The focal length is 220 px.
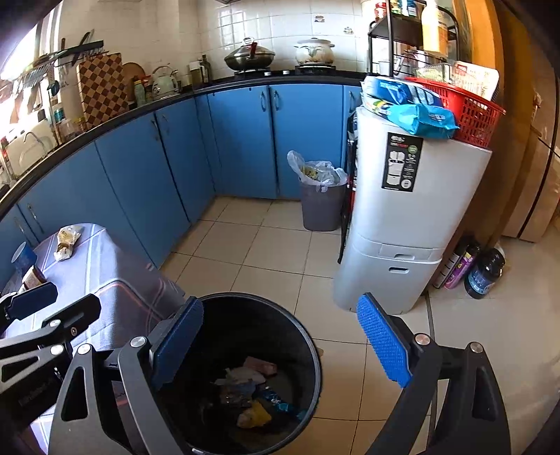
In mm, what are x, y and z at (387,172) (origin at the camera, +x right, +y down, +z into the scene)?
(235, -142, 411)

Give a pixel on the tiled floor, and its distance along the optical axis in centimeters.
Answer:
(266, 245), 111.7 centimeters

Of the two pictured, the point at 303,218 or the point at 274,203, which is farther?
the point at 274,203

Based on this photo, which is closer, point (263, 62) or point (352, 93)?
point (352, 93)

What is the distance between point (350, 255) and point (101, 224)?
91.7 centimetres

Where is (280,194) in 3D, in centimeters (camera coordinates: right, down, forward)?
(0.1, -27.4, 134.7)

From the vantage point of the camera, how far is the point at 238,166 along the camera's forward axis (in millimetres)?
1268

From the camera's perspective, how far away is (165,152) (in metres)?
0.895

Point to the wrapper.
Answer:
[67,242]

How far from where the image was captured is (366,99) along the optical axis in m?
0.412

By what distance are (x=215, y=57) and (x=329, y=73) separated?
3.022 feet

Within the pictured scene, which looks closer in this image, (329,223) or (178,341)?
(178,341)

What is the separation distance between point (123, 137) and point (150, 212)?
0.383 meters

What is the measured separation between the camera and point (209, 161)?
4.224ft

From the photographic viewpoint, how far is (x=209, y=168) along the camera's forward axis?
1.319 metres

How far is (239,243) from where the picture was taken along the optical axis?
3.738ft

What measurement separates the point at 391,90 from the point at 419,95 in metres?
0.065

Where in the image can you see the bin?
(273, 301)

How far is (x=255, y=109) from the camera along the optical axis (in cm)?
99.7

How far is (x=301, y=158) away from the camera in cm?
107.1
